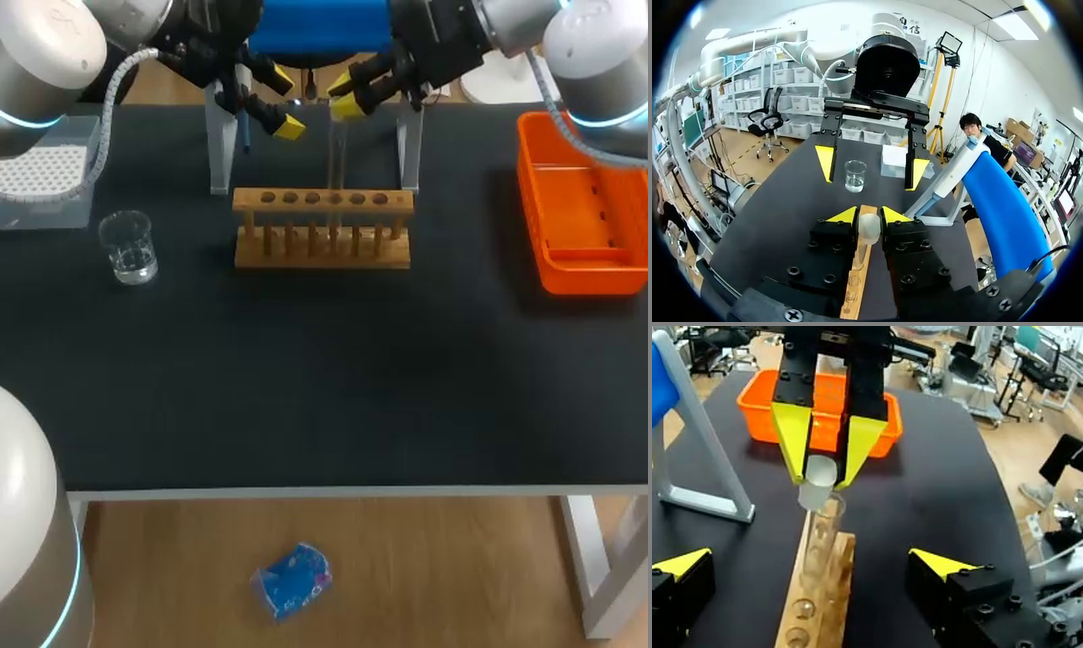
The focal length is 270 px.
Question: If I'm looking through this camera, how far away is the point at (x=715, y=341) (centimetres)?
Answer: 169.6 centimetres

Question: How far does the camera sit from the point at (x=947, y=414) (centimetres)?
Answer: 67.5 centimetres

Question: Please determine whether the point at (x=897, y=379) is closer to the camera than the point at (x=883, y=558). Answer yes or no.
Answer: no

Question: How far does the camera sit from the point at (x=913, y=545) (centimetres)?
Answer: 39.8 centimetres

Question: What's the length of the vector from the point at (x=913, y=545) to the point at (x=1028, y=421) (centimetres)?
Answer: 283.6 centimetres

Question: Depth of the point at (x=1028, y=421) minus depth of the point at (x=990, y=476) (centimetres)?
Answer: 197.2 centimetres

